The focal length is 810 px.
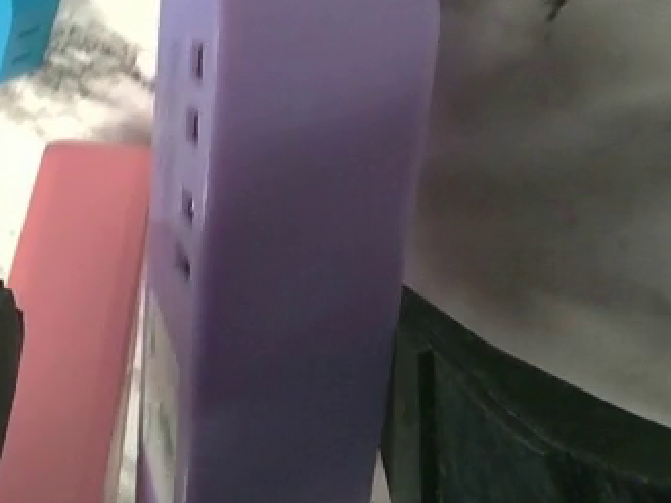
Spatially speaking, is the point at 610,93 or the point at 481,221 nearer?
the point at 610,93

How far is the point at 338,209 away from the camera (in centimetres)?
10.6

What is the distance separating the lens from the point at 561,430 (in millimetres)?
83

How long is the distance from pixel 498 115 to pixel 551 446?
0.08 metres

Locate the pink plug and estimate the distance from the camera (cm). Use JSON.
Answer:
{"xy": [64, 375], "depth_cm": 16.4}

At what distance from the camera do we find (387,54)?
0.329 ft

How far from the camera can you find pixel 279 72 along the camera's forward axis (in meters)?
0.10

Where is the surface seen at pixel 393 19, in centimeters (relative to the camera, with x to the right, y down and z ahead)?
(0.7, -2.9, 9.9)

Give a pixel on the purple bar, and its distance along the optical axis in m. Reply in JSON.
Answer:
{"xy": [289, 313], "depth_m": 0.110}

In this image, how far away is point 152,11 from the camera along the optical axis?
193 millimetres

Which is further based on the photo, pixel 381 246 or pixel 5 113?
pixel 5 113

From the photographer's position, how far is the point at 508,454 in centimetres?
8.0

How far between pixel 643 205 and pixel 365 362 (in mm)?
54

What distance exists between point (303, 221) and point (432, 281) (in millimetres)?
75

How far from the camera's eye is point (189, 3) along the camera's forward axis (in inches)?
4.14

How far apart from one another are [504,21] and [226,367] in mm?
73

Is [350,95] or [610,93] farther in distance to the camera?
[610,93]

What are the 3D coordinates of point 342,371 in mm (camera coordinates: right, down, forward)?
(1, 17, 116)

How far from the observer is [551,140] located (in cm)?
14.0
